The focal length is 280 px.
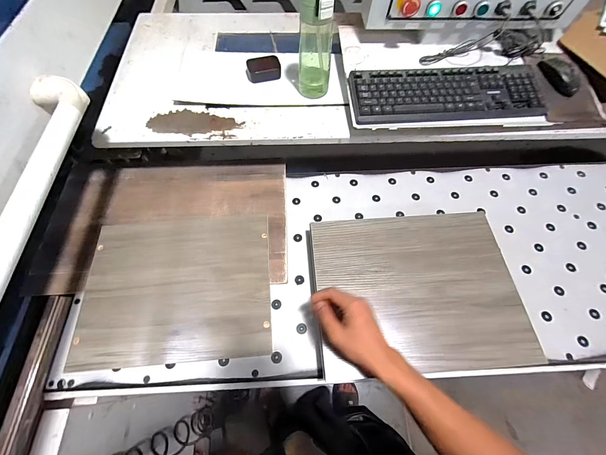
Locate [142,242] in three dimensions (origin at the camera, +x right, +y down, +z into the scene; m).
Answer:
(-0.365, 0.035, 0.637)

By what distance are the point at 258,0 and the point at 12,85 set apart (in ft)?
3.01

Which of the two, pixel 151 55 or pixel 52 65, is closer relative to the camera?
pixel 52 65

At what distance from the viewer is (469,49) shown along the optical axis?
689 millimetres

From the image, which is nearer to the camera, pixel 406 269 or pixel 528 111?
pixel 406 269

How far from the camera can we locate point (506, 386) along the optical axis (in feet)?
4.26

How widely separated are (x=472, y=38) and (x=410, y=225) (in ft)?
1.59

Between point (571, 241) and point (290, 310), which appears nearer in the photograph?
point (290, 310)

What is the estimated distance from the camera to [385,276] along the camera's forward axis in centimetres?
54.9

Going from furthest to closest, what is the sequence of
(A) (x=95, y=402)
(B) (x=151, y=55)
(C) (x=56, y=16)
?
(B) (x=151, y=55), (A) (x=95, y=402), (C) (x=56, y=16)

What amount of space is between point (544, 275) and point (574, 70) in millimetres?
462

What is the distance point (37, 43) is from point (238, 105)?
35.3cm

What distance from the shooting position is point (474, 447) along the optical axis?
1.131 ft

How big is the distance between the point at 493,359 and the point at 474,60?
660mm

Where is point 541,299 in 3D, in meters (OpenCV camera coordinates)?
(0.507, 0.152, 0.594)

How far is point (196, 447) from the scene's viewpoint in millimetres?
1161

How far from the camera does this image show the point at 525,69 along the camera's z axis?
2.136 feet

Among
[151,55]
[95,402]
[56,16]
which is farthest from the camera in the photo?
[151,55]

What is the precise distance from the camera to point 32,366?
0.54 meters

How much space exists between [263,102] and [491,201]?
2.009 feet

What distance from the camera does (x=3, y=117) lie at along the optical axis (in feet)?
1.39

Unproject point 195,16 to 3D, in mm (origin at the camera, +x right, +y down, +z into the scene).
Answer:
(-297, -580, 771)

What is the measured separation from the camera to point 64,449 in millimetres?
519
